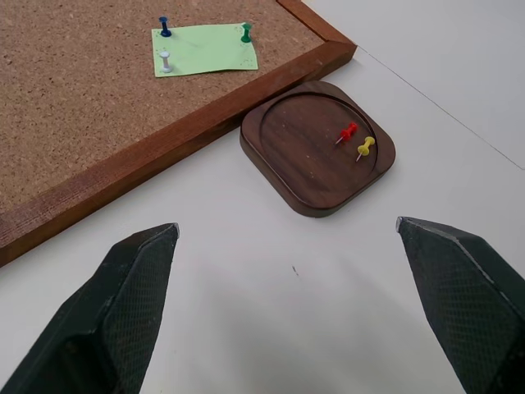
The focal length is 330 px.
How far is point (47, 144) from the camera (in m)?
0.187
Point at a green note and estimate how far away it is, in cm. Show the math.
Position in the image: (205, 48)
Endpoints: (153, 53), (252, 45)
Apparent size = √((252 - 153)² + (53 - 45)²) = 99 px
True size ≈ 7.2 cm
Depth = focal length × true size / apparent size = 330 × 7.2 / 99 = 24.0 cm
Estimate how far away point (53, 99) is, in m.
0.201
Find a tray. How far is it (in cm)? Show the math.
Position in the image: (317, 147)
Endpoints: (276, 96), (358, 194)
Apparent size = √((358 - 276)² + (194 - 96)²) = 128 px
True size ≈ 8.7 cm
Depth = focal length × true size / apparent size = 330 × 8.7 / 128 = 22.4 cm
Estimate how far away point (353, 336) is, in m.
0.171
